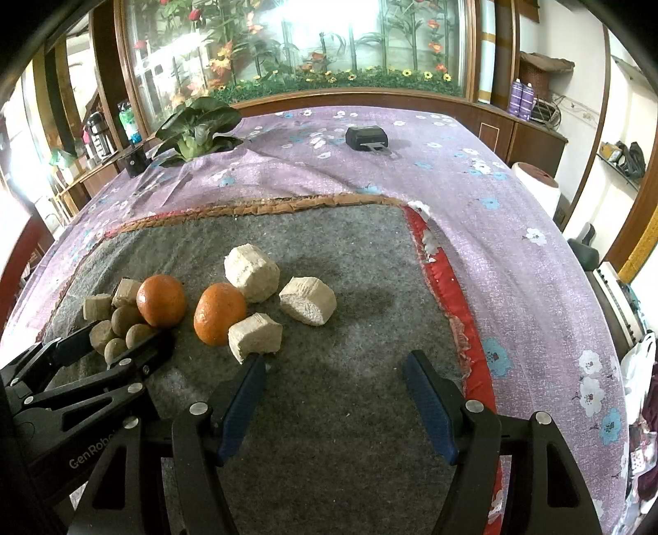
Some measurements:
- measured depth of pixel (x=215, y=352): 12.8cm.
- depth offset pixel (x=238, y=184) relative to pixel (x=145, y=277): 7.6cm.
- measured distance pixel (x=409, y=268) to pixel (x=485, y=244): 7.6cm.
- pixel (x=215, y=352) / pixel (x=238, y=184) distance: 19.7cm.
- pixel (x=485, y=244) depth value: 16.9cm.
- pixel (x=181, y=475) camera distance: 4.2cm.
